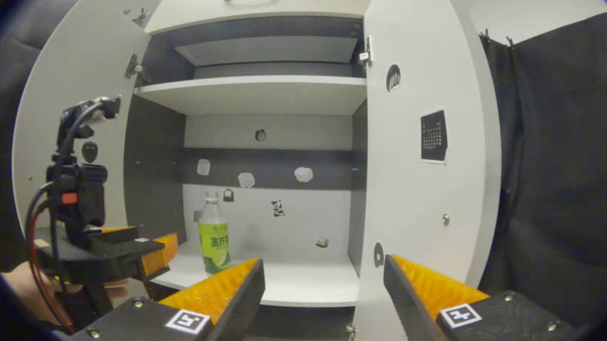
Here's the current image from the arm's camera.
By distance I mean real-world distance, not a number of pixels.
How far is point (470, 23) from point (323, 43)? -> 18.1 in.
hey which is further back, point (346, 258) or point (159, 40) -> Point (346, 258).
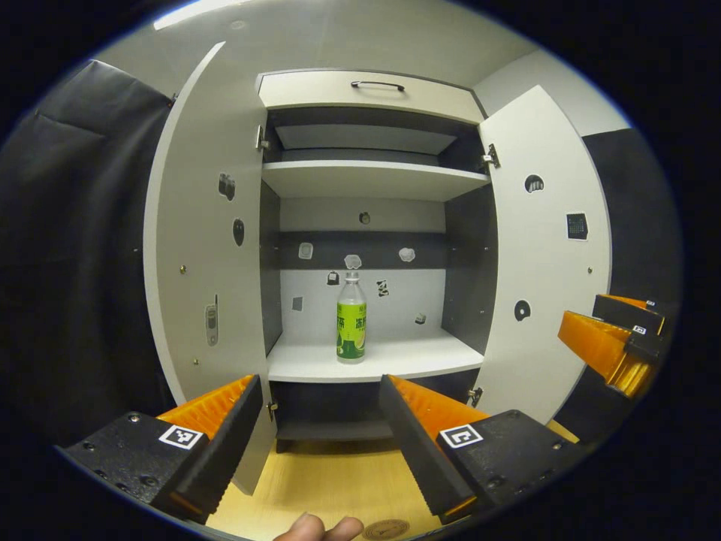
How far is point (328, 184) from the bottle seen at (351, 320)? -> 13.8 in.
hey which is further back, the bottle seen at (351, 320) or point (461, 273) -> Point (461, 273).
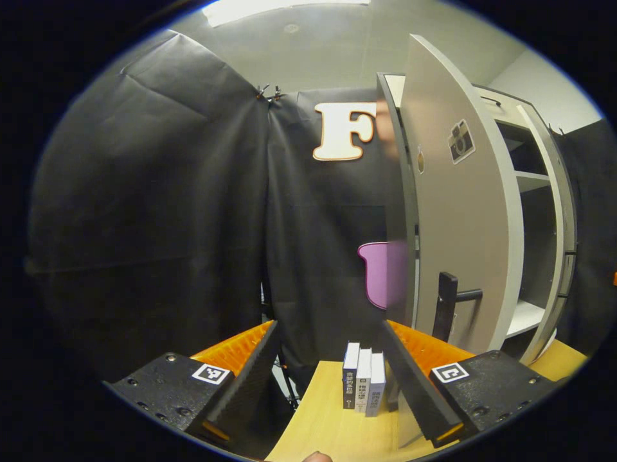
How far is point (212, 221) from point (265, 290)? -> 14.9 in.
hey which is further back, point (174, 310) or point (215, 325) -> Point (215, 325).
